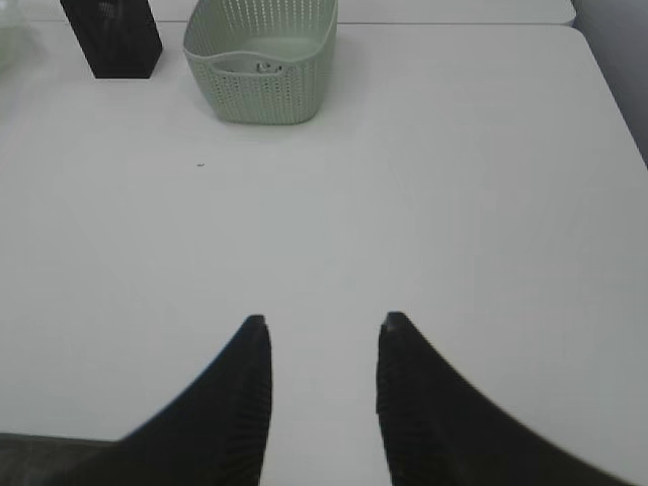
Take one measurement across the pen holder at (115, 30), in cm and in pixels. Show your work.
Physical size ≈ 9.6 cm
Edges: (78, 38), (159, 38)
Apparent size = 159 − 78 = 81 px
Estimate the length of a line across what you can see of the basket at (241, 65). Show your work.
Physical size ≈ 14.9 cm
Edges: (188, 62), (331, 62)
Apparent size = 331 − 188 = 143 px
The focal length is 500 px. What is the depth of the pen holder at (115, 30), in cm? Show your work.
Depth = focal length × physical size / apparent size = 500 × 9.6 / 81 = 59.3 cm
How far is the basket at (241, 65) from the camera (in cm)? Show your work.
Depth = focal length × physical size / apparent size = 500 × 14.9 / 143 = 52.1 cm
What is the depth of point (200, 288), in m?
0.43
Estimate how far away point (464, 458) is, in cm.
6.5
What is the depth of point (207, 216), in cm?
47.7
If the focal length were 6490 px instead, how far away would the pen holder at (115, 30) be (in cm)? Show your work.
Depth = focal length × physical size / apparent size = 6490 × 9.6 / 81 = 769.2 cm
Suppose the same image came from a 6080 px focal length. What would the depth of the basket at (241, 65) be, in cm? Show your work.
Depth = focal length × physical size / apparent size = 6080 × 14.9 / 143 = 633.5 cm
